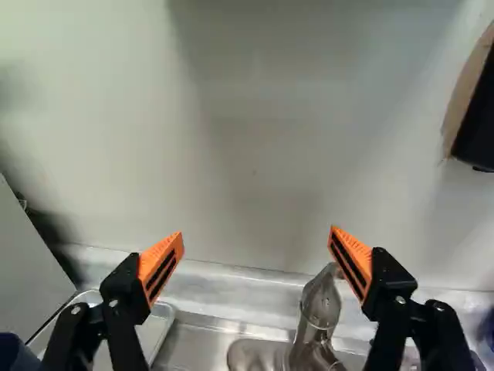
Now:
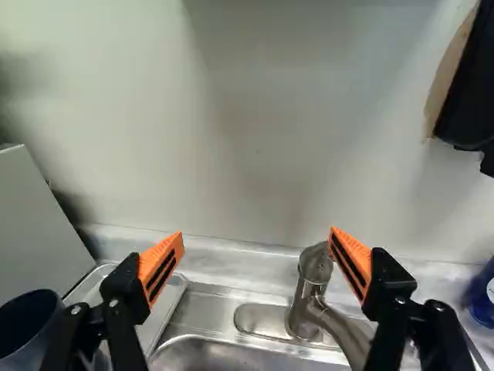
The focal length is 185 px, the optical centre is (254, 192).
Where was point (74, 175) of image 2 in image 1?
[53, 192]
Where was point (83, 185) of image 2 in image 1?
[63, 204]
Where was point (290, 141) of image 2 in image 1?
[291, 159]
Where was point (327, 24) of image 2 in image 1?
[333, 31]
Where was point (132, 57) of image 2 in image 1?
[114, 66]
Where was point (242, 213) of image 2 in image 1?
[237, 236]
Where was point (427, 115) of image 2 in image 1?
[444, 133]
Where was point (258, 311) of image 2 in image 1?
[255, 348]
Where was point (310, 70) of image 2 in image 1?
[314, 82]
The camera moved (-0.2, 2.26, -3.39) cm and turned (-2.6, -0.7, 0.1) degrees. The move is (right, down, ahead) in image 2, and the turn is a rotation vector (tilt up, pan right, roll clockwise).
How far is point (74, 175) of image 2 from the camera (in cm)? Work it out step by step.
In image 1: (53, 192)
Lens distortion: too large to triangulate
Depth: about 39.7 cm
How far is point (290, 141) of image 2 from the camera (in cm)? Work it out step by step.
In image 1: (291, 159)
Lens distortion: small
With the camera's turn undone = (291, 159) rotated by (2.6, 0.7, -0.1) degrees = (294, 150)
Parallax in y = 150 - 141 = 9 px, too small to triangulate
Depth: about 28.9 cm
